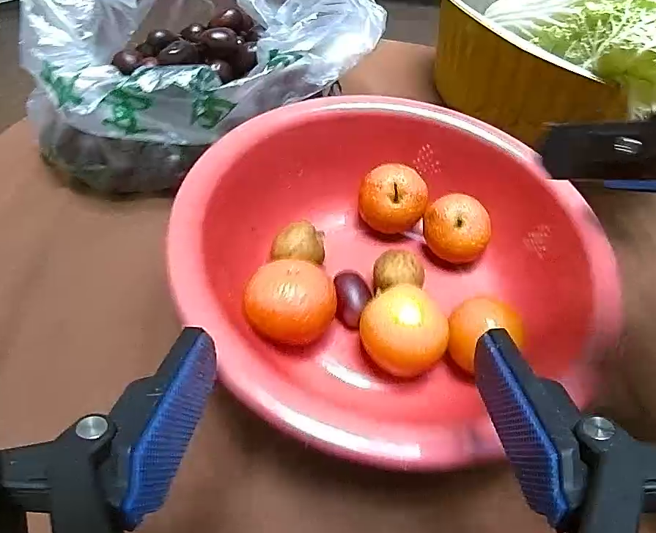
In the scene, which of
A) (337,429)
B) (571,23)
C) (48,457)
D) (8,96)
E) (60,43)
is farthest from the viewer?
(8,96)

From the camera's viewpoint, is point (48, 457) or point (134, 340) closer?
point (48, 457)

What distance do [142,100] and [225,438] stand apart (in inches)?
6.32

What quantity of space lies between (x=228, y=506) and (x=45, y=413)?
0.09m

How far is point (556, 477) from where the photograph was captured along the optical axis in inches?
2.65

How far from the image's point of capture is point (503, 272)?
23.4 centimetres

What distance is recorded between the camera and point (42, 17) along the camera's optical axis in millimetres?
196

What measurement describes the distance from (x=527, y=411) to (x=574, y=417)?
10 mm

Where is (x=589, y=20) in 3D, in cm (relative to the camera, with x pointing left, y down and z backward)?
(-16.4, -15.0, -21.8)

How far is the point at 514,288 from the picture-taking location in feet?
0.74

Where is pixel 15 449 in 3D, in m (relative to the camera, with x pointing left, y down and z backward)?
(0.063, 0.039, -0.071)

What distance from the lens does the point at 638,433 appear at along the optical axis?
18.3 cm

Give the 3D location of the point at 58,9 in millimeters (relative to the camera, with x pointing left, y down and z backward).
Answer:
(162, -145, -200)

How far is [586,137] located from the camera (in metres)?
0.13

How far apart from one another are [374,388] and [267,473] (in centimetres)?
6.0

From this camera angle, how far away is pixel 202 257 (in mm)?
165

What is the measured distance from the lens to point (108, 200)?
25.3 centimetres

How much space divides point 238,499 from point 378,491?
55mm

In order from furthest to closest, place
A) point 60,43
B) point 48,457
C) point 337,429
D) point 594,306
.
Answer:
1. point 60,43
2. point 594,306
3. point 337,429
4. point 48,457

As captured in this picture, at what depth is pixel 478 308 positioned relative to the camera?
191 millimetres

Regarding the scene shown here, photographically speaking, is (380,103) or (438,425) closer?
(438,425)

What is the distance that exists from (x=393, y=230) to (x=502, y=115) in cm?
14.2

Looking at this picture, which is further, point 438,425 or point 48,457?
point 438,425
